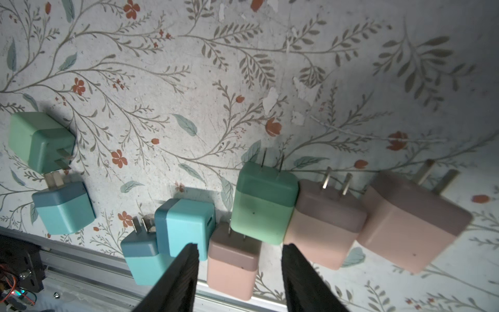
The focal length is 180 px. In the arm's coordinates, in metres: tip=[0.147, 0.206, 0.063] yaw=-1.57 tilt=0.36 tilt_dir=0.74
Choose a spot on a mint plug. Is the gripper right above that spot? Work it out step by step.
Mint plug: pixel (263, 205)
Going straight down, the gripper lands at: (255, 220)
Offset right in the image ≈ 0.006 m
Offset up in the image ≈ 0.011 m
Image right, in the arm's axes = (cos(yaw), sin(yaw)) = (cos(-1.57), sin(-1.57)) = (0.001, -1.000)
Image up, in the arm's axes = (-sin(yaw), cos(yaw)) = (1.000, 0.001)
Move = offset right × image right + offset up × image up = 0.006 × (0.001, -1.000) + 0.011 × (1.000, 0.001) = (0.011, -0.006) m
Goal = tip + move = (0.147, 0.206) + (0.011, -0.006) = (0.158, 0.200) m
Distance to move = √(0.011² + (-0.006)²) = 0.013 m
Lined up (within 0.02 m)? 0.013 < 0.02, so yes
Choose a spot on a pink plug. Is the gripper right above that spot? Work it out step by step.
Pink plug: pixel (232, 259)
Going straight down, the gripper lands at: (255, 220)
Offset right in the image ≈ -0.016 m
Offset up in the image ≈ -0.034 m
Image right, in the arm's axes = (cos(yaw), sin(yaw)) = (cos(-1.57), sin(-1.57)) = (0.001, -1.000)
Image up, in the arm's axes = (-sin(yaw), cos(yaw)) = (1.000, 0.001)
Move = offset right × image right + offset up × image up = -0.016 × (0.001, -1.000) + (-0.034) × (1.000, 0.001) = (-0.034, 0.016) m
Goal = tip + move = (0.147, 0.206) + (-0.034, 0.016) = (0.113, 0.222) m
Distance to move = √((-0.034)² + 0.016²) = 0.038 m
Lined up (within 0.02 m)? 0.038 ≥ 0.02, so no
